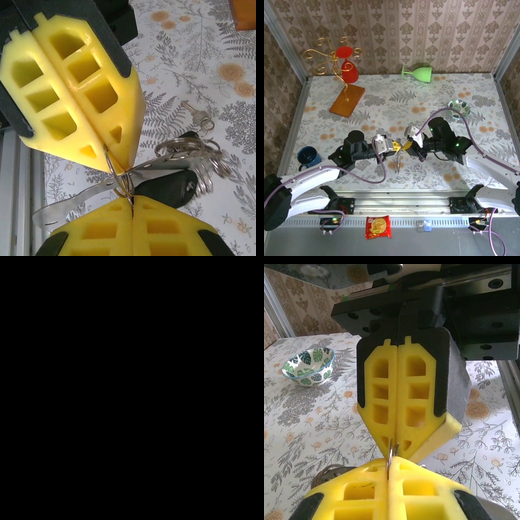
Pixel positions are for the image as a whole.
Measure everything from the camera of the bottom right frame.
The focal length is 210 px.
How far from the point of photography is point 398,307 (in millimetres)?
110

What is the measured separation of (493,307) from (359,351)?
7.4cm

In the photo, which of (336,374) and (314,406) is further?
(336,374)

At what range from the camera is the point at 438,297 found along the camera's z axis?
9.7 centimetres

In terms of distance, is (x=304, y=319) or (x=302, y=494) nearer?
(x=302, y=494)

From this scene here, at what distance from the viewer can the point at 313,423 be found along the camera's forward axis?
38.7 centimetres

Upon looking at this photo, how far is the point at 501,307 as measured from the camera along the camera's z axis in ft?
0.34

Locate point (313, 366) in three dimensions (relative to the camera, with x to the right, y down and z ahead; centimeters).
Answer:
(-19.8, -6.5, 51.5)

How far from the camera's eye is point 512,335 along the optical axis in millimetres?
117

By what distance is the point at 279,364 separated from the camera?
60.0 cm

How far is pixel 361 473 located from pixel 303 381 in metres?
0.41

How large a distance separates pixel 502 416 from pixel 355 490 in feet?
1.04

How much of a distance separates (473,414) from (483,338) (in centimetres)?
24.0

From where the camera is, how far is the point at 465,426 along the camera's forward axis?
326mm

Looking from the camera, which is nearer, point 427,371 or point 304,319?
point 427,371

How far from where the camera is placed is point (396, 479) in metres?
0.07

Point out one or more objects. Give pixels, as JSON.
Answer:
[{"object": "keyring", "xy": [390, 455]}]

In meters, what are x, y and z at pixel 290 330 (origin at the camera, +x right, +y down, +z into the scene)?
(-0.398, -0.241, 0.795)
